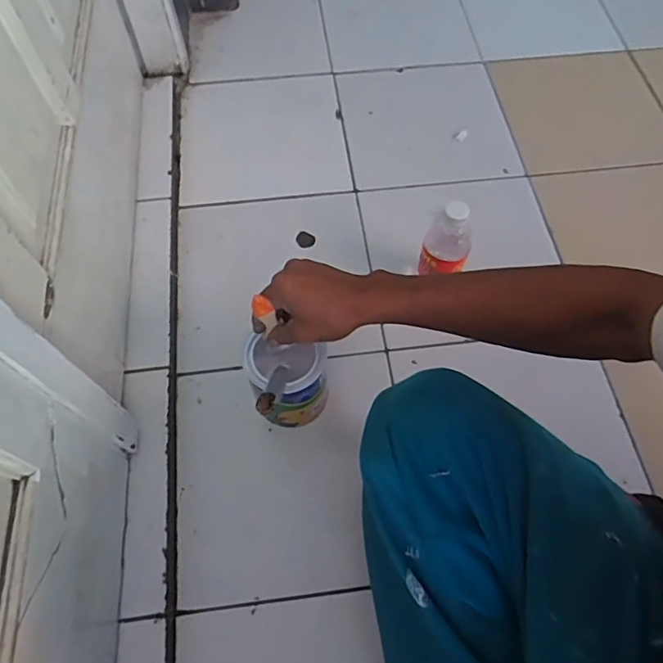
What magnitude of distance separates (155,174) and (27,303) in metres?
0.51

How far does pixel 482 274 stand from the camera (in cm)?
51.4

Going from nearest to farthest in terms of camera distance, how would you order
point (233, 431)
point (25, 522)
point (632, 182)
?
point (25, 522)
point (233, 431)
point (632, 182)

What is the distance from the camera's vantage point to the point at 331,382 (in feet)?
2.50

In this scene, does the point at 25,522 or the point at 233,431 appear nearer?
the point at 25,522

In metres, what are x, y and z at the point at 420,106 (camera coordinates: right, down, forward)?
(0.165, -0.416, 1.007)

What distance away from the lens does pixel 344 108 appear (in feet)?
3.35

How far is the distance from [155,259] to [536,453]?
626 millimetres

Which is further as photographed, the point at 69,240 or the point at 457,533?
the point at 69,240

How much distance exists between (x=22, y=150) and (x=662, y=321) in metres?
0.57

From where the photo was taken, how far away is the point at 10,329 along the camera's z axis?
0.43m

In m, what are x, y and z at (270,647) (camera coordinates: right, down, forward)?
(-0.074, 0.385, 0.663)

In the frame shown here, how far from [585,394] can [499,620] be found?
16.28 inches

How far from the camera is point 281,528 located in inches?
26.99

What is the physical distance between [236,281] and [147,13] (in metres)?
0.51

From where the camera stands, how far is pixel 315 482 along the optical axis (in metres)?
0.71

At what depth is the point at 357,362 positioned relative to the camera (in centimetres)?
78.0

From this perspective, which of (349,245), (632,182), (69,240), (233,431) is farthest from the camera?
(632,182)

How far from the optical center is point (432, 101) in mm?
1016

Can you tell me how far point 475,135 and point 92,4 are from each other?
2.157 feet

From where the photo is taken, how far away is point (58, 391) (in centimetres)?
50.2

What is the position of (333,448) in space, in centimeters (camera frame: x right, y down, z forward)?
(0.3, 15.6, 72.5)

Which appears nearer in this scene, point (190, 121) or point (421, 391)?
point (421, 391)
